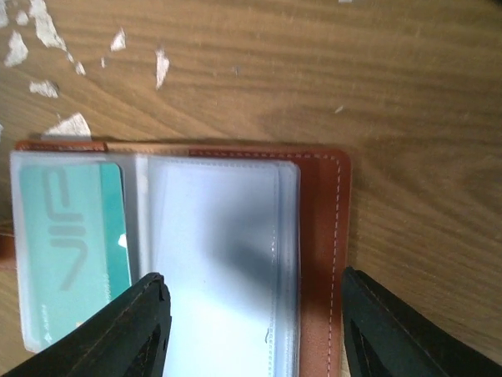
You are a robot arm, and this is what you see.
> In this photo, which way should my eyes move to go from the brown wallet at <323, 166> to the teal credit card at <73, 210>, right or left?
Left
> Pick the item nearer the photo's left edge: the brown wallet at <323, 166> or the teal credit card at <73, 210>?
The teal credit card
